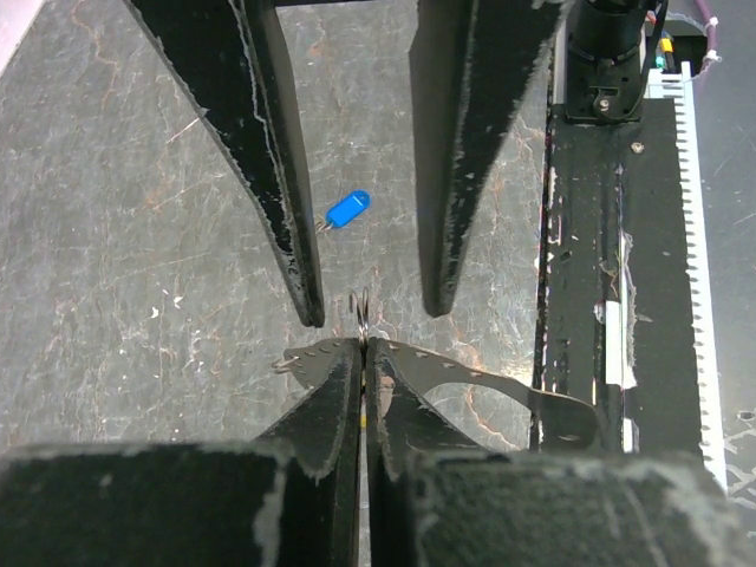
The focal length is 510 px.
Operator: Which way should I jog the tool to line it up with the blue key, left or right?
Robot: Left
Operator: how much further forward from the fingertips to the blue key
Robot: Approximately 285 mm
